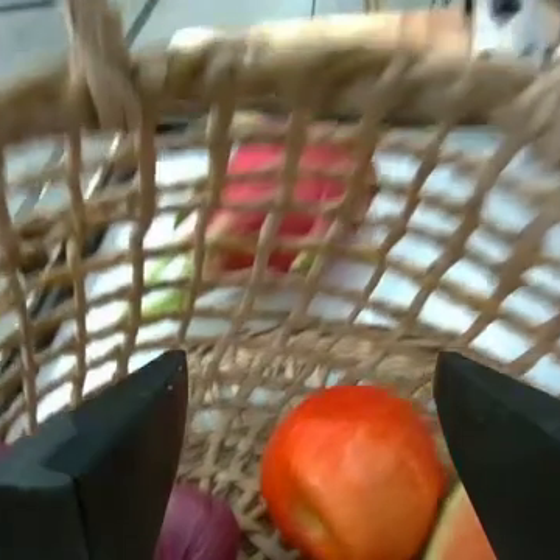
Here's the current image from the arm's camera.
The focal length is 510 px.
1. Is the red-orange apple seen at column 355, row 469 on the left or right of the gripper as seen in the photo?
right
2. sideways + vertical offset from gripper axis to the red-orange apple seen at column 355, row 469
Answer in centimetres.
right: 2.3 centimeters, down: 7.4 centimeters
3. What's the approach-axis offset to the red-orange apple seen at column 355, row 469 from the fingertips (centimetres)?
5.8 centimeters
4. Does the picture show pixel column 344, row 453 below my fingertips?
yes
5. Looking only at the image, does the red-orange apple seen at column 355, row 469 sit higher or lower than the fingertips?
lower
